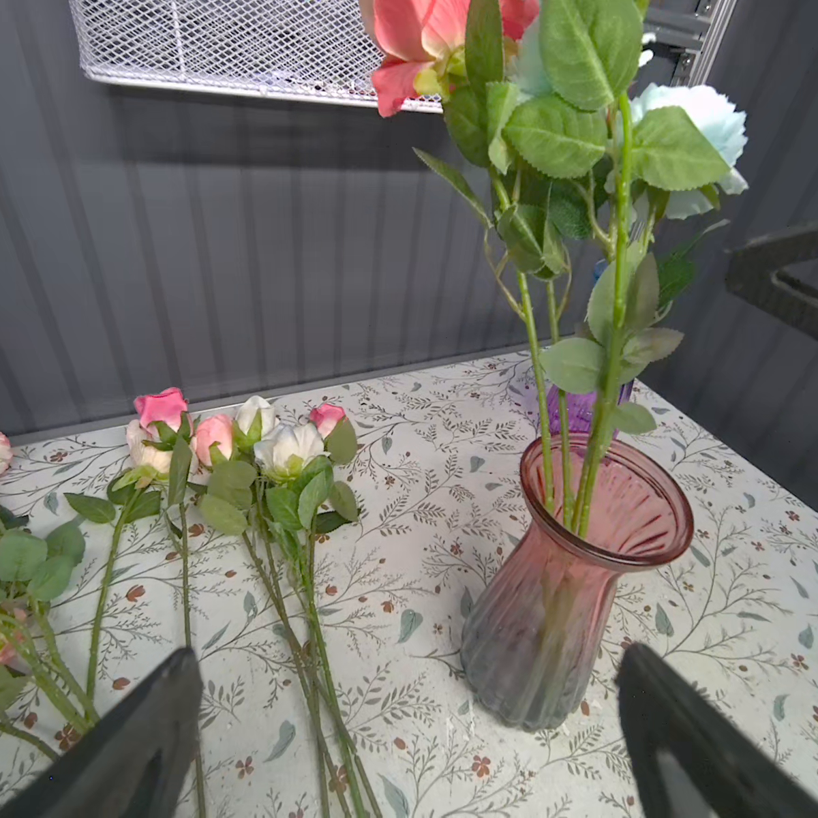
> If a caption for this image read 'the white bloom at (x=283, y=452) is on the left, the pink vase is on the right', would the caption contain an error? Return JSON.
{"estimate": "no"}
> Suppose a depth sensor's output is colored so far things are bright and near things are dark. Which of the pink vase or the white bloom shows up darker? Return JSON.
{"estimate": "the pink vase"}
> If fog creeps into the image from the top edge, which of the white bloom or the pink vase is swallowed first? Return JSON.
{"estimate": "the white bloom"}
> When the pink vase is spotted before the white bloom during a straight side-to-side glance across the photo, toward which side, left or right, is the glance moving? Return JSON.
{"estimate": "left"}
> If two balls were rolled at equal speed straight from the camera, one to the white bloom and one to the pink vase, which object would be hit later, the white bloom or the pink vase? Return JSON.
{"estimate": "the white bloom"}
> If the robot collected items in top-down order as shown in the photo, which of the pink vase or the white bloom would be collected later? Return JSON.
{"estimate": "the pink vase"}
